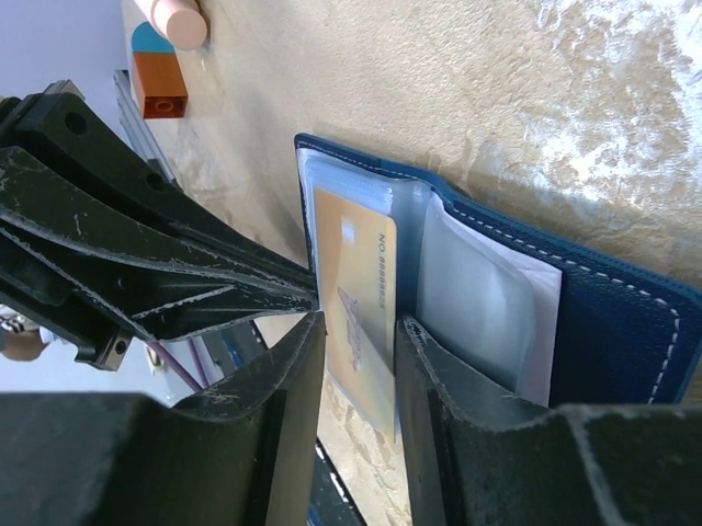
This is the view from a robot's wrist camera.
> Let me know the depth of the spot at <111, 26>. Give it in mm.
524 millimetres
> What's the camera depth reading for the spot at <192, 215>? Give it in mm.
169 millimetres
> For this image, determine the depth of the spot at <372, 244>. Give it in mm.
138 millimetres
